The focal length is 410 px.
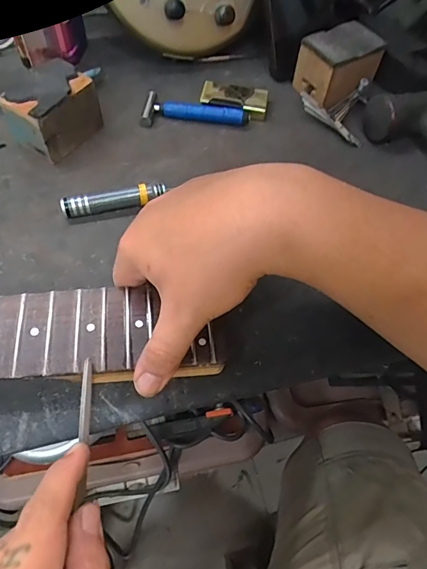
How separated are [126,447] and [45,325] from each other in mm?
377

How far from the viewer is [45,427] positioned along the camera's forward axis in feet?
0.902

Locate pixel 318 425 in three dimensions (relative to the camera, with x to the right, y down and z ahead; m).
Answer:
(0.162, 0.217, 0.633)

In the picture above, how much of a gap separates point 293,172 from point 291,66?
0.285m

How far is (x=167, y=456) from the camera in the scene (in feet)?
1.887

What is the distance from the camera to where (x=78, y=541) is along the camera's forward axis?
0.208 meters

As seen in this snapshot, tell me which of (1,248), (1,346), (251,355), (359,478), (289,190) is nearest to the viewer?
(289,190)

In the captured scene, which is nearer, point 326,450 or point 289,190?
point 289,190

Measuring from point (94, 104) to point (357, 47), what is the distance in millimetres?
265

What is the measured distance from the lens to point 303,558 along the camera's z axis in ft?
1.477

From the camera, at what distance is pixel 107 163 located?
0.390 metres

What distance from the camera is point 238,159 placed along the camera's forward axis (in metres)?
0.406

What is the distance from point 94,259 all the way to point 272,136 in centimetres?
22.1

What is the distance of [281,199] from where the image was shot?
22.1cm

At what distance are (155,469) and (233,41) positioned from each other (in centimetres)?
56.9

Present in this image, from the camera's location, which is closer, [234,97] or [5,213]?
[5,213]

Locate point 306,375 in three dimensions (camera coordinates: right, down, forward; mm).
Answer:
(68, 67, 304)

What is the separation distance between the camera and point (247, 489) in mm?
949

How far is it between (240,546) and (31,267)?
2.779ft

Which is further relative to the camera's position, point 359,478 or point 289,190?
point 359,478

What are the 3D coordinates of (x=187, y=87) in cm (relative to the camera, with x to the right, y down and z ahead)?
(-2.8, -21.4, 44.6)

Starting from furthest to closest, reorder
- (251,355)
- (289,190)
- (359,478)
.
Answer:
(359,478) > (251,355) > (289,190)

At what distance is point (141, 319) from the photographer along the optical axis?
0.936 ft
